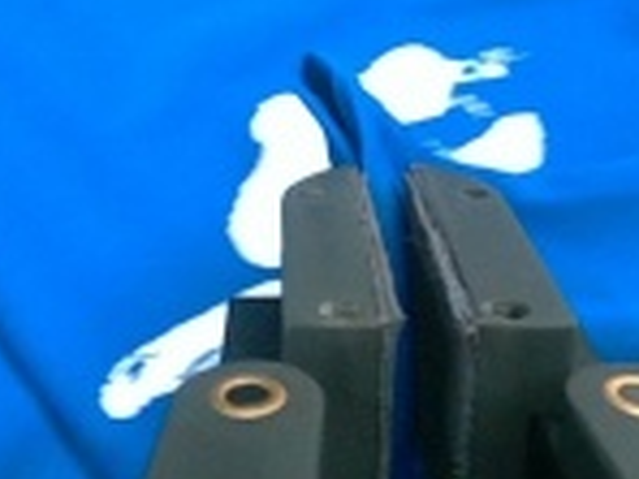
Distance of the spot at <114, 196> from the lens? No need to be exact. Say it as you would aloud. One hundred thirty-six millimetres.
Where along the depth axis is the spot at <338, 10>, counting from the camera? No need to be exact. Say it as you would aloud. One hundred fifty-two millimetres.
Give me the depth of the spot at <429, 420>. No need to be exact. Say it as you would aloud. Eighty-seven millimetres.
